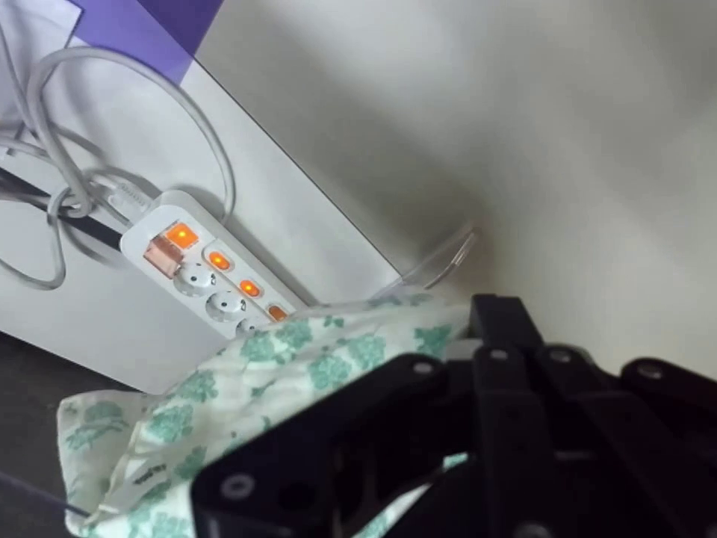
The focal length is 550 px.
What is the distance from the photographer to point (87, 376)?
0.662 m

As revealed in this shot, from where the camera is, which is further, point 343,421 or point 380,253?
point 380,253

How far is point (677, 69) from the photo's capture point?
0.520m

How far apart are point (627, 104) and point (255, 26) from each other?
0.366 meters

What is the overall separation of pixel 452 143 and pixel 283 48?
18.2 centimetres

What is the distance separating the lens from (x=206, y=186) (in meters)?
0.545

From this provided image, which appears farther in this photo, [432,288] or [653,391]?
[432,288]

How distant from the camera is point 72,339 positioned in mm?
629

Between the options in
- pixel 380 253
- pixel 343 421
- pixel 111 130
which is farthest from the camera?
pixel 380 253

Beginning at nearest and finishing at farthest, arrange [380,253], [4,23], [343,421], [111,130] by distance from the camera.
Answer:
[343,421]
[4,23]
[111,130]
[380,253]

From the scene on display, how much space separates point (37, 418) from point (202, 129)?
34.9 cm

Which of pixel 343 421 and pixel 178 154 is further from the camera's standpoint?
pixel 178 154

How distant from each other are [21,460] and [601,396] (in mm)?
604

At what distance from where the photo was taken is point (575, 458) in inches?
3.77

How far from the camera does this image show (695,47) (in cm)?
51.1

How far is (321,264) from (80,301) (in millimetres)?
256

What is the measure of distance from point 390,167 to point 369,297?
159mm

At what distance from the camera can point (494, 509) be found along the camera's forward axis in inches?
2.82

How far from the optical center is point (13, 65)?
0.469 m

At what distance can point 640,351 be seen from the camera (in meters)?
0.713

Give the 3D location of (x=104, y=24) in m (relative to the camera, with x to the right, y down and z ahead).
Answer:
(-0.206, -0.200, 0.466)

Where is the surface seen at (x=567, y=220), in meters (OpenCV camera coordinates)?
(0.234, -0.054, 0.598)

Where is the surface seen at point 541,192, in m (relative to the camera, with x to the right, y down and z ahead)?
(0.198, -0.083, 0.579)
